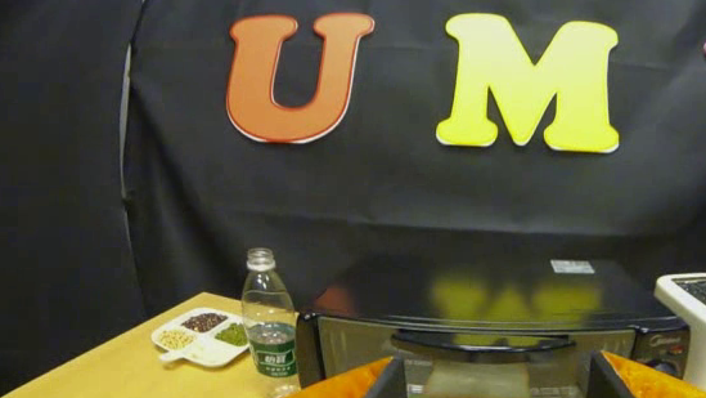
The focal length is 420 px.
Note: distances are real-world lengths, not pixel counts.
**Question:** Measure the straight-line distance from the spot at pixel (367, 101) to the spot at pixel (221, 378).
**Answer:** That's roughly 561 millimeters.

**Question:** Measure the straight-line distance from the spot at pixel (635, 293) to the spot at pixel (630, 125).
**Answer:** That's roughly 461 millimeters.

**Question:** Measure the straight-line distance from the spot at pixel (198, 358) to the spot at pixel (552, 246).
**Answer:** That's roughly 602 millimeters.

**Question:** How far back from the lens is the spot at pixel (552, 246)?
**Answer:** It's 640 millimeters away.

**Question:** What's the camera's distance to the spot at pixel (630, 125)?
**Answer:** 600 millimeters.

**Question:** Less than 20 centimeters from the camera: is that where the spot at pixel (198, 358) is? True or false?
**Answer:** false

